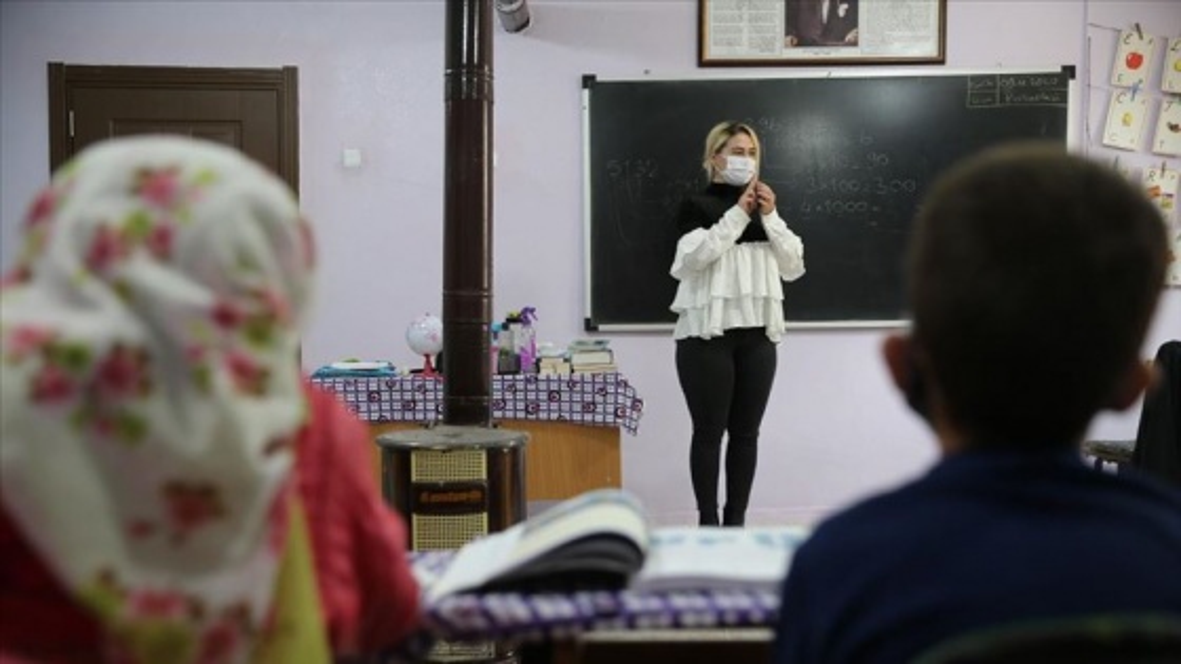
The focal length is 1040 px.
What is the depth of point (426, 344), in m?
3.720
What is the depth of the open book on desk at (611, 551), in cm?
102.5
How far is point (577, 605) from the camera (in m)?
0.955
